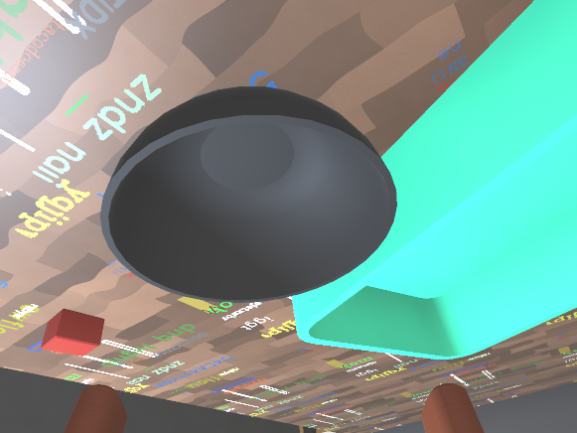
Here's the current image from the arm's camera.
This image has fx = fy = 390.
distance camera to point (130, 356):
0.387 m
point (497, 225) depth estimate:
0.282 m
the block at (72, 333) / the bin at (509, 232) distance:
0.337 m
